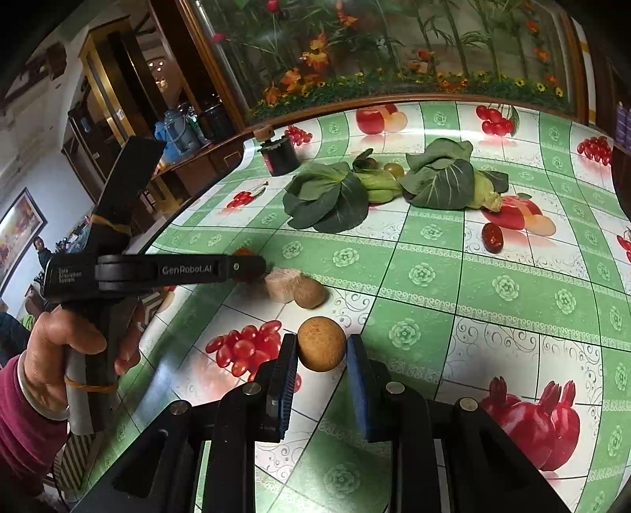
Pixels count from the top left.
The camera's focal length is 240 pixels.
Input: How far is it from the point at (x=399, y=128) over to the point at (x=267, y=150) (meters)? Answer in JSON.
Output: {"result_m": 0.226}
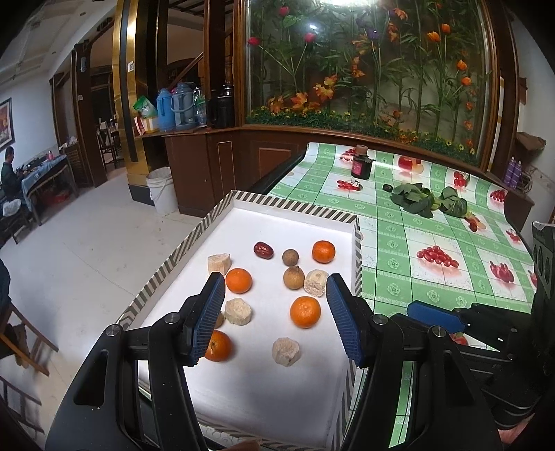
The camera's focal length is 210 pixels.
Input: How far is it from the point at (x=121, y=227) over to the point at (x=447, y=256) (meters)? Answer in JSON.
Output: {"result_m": 2.255}
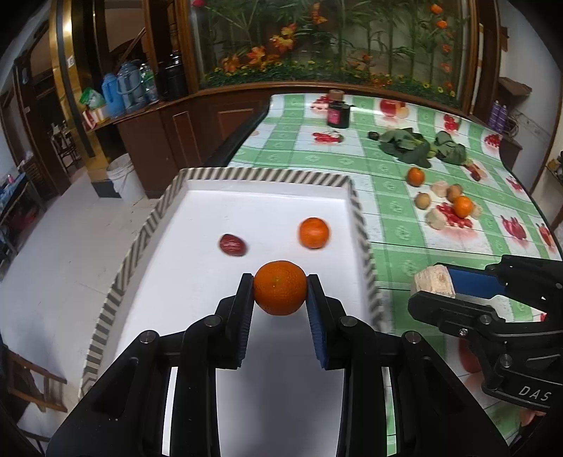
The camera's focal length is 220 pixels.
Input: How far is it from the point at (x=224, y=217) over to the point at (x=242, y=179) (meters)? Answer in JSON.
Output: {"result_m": 0.056}
